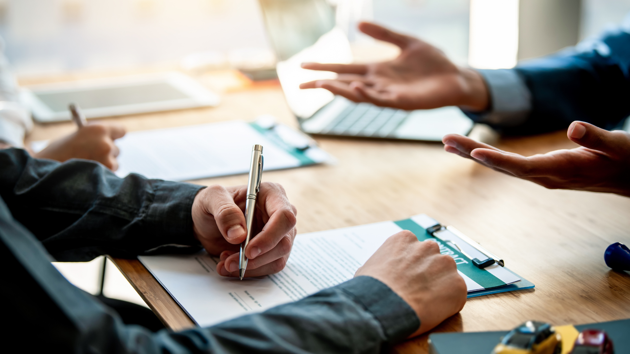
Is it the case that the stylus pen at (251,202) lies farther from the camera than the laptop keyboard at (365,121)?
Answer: No.
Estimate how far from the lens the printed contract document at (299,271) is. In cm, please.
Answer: About 69.4 cm.
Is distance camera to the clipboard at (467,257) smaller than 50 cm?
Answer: No.
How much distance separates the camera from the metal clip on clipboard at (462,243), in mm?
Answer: It's about 728 mm away.
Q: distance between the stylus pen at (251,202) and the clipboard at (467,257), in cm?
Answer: About 20.0 cm apart.
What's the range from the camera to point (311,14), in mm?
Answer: 1143 mm or so.
